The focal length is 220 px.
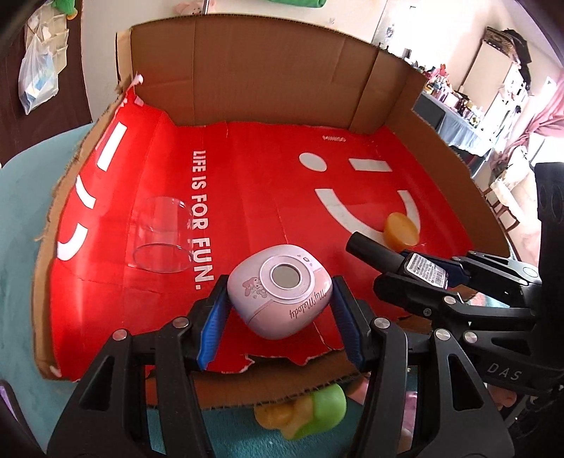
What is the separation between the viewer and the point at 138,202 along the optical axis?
0.135 meters

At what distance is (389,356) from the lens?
5.6 cm

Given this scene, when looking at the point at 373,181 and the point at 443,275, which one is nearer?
the point at 443,275

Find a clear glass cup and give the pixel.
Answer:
(160,236)

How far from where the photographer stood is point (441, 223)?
0.210 metres

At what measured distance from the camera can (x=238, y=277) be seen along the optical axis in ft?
0.326

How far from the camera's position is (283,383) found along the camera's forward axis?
0.261 feet

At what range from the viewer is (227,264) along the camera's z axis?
142 millimetres

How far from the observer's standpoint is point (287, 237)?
0.162 metres

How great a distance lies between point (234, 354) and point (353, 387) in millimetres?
76

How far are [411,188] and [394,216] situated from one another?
0.100 metres

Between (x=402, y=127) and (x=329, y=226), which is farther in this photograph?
(x=402, y=127)

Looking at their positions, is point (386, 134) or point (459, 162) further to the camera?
point (386, 134)

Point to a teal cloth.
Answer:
(21,247)

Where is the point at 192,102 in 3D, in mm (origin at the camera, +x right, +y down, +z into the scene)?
(-99, -139, 205)

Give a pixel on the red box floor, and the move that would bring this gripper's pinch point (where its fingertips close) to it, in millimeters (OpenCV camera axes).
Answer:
(264, 183), offset (-13, -72, 61)

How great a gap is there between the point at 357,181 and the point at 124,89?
10.47 inches

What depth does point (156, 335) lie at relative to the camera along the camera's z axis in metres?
0.064

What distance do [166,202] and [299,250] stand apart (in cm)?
8.4

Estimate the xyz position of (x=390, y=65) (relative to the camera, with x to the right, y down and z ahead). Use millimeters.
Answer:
(145, -210, 201)
